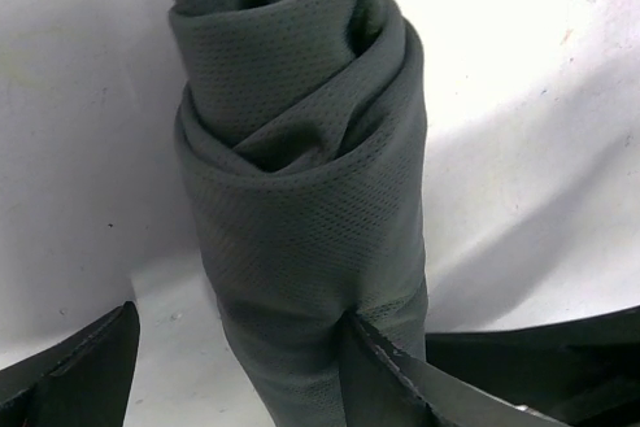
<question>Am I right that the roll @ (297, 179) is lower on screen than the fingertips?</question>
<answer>no</answer>
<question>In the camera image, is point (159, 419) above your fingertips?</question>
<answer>no</answer>
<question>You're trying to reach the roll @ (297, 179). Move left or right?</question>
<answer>right</answer>
